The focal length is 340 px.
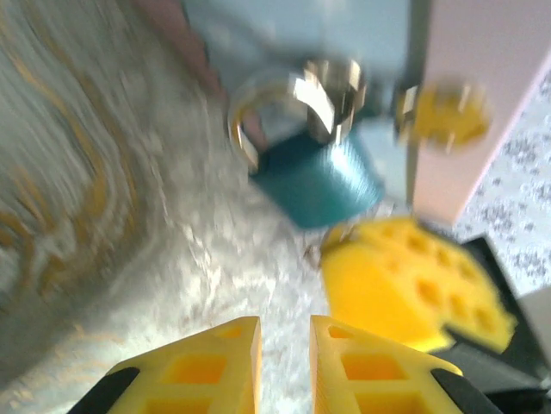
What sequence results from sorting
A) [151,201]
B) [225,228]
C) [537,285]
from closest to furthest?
[151,201] < [225,228] < [537,285]

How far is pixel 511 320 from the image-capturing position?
118 mm

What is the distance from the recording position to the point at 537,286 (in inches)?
20.99

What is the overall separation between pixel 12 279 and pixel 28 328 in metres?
0.013

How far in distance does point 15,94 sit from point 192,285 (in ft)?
0.264

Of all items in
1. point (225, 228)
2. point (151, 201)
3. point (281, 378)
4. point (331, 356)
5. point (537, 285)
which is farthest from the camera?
point (537, 285)

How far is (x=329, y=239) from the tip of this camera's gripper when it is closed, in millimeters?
31

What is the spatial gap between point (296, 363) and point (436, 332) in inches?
9.20

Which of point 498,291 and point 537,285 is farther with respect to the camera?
point 537,285

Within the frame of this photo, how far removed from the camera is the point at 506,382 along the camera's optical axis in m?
0.100

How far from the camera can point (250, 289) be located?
16.6cm

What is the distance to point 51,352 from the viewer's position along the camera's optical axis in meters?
0.078

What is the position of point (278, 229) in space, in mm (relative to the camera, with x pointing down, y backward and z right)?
(11, -174, -1)

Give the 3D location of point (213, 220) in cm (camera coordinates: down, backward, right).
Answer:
(0.5, -12.0, -2.3)

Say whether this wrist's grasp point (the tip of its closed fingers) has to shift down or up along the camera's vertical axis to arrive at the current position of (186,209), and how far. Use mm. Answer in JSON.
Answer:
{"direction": "up", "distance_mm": 35}

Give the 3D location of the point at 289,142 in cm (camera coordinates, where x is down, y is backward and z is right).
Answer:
(-1.4, -7.5, 0.2)

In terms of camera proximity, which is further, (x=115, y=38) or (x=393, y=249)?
(x=393, y=249)

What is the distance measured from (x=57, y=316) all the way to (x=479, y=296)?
0.415 ft

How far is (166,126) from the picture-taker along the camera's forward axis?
0.088 m

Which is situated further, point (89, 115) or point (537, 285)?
point (537, 285)

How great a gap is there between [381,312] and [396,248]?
2.2 cm

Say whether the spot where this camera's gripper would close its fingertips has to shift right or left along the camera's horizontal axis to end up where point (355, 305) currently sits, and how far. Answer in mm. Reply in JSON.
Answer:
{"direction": "right", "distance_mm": 21}

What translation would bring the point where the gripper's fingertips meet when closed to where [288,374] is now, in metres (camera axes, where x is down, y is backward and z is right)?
(0.109, -0.197, 0.007)

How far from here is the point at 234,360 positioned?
0.218 feet

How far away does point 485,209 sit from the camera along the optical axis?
56.8 centimetres

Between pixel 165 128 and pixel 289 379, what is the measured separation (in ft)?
0.887

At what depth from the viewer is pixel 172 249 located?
10.5cm
